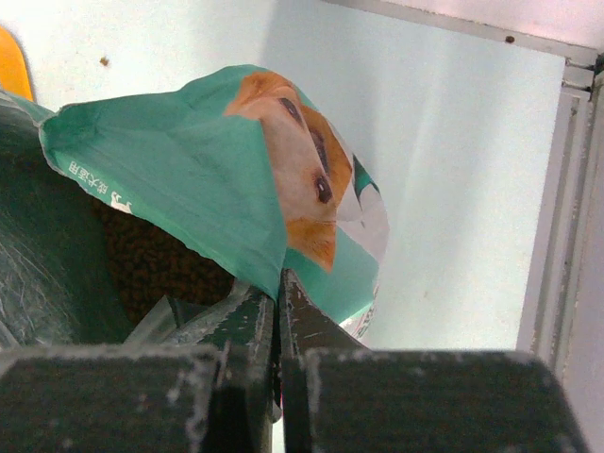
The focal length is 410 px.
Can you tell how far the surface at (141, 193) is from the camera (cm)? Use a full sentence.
The camera sees the surface at (141, 193) at a depth of 13.0 centimeters.

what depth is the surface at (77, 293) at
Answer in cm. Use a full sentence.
The estimated depth of the surface at (77, 293) from the camera is 16.2 centimeters.

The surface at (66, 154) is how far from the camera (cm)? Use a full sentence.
The camera sees the surface at (66, 154) at a depth of 13.0 centimeters.

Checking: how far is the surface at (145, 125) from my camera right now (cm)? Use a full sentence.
The camera sees the surface at (145, 125) at a depth of 15.1 centimeters.

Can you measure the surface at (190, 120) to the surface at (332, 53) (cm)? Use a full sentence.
In the real scene, the surface at (190, 120) and the surface at (332, 53) are separated by 39.6 centimeters, point to point.

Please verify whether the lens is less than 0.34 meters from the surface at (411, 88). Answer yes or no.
No.

